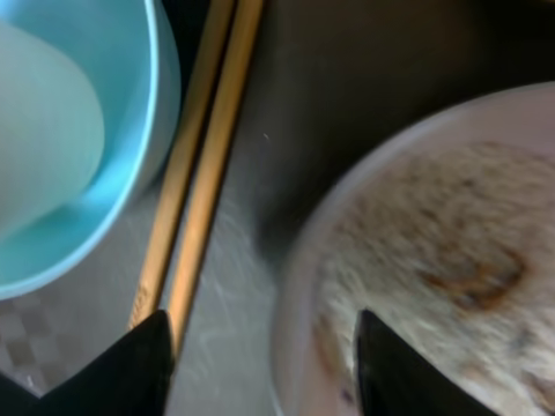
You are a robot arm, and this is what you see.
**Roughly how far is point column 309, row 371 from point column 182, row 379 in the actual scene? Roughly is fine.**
around 0.05 m

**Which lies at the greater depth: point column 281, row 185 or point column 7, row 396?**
point column 7, row 396

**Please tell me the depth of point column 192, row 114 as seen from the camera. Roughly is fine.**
around 0.13 m

